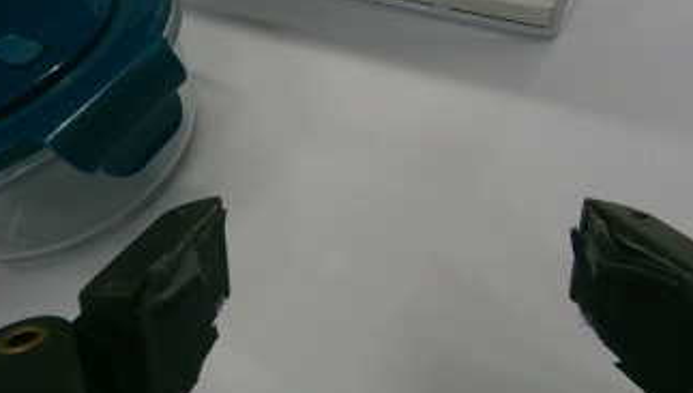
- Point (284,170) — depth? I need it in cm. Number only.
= 21.1
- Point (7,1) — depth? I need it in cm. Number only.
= 19.8
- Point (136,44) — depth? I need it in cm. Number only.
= 17.6
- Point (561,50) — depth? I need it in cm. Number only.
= 22.3
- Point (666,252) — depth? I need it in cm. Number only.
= 7.2
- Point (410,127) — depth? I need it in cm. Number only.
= 21.2
